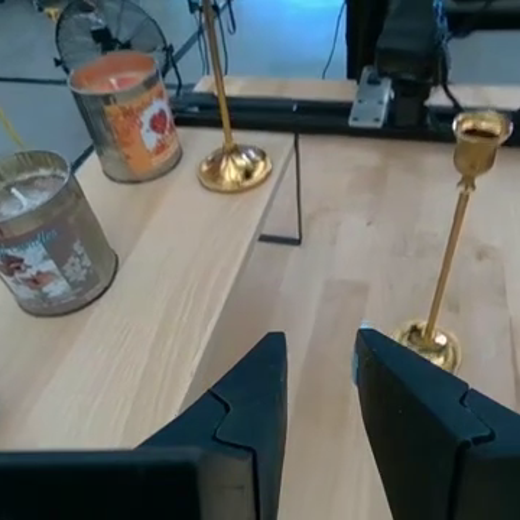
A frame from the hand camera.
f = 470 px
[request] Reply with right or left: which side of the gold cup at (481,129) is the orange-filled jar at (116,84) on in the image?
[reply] Left.
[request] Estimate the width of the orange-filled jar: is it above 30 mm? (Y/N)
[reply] Y.
